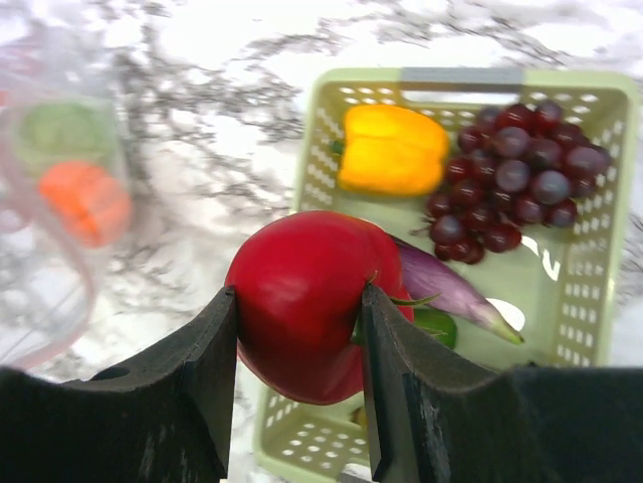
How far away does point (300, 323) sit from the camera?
0.128 metres

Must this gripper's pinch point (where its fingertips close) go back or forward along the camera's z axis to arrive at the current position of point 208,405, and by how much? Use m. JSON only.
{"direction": "back", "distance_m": 0.059}

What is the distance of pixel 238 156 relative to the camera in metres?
0.401

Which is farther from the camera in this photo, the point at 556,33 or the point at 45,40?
the point at 45,40

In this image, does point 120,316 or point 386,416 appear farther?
point 120,316

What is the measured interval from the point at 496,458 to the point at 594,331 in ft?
0.799

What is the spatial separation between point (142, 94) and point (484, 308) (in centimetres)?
42.2

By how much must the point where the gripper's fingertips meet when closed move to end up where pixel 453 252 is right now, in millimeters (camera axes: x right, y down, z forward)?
(102, -14, 145)

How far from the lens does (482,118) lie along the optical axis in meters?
0.280

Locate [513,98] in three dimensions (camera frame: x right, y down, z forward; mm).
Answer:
(134, -104, 277)

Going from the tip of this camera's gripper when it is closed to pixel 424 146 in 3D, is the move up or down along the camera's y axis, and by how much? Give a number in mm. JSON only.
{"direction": "up", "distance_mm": 92}

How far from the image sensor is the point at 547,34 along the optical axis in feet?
1.064

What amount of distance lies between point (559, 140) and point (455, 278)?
116mm

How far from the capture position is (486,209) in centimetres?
27.5

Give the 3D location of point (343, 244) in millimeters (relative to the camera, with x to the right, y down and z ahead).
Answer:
(7, 0, 140)

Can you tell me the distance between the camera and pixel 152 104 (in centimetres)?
43.9

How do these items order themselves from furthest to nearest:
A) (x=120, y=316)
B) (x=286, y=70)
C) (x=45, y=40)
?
1. (x=45, y=40)
2. (x=120, y=316)
3. (x=286, y=70)

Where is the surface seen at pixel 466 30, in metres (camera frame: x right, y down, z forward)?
(0.125, -0.188, 0.344)

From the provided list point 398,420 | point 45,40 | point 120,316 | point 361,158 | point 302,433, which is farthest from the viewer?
point 45,40

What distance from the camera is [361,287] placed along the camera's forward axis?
5.42 inches

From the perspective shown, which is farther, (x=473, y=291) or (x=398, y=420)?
(x=473, y=291)

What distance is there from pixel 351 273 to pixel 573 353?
0.211 m

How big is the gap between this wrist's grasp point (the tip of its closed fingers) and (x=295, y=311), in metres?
0.021

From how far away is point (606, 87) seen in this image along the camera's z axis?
0.776 feet

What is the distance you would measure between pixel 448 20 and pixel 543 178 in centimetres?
19.6

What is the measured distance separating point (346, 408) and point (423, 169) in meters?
0.213

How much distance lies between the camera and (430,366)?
0.074 meters
